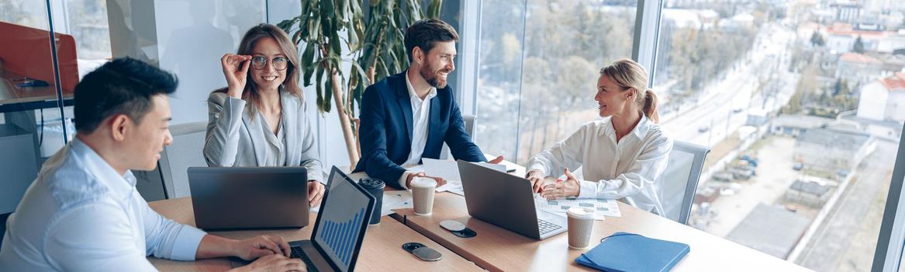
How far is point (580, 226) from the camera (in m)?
1.551
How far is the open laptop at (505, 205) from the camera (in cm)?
167.1
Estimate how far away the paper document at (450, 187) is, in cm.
211.1
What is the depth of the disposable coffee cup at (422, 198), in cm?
180.1
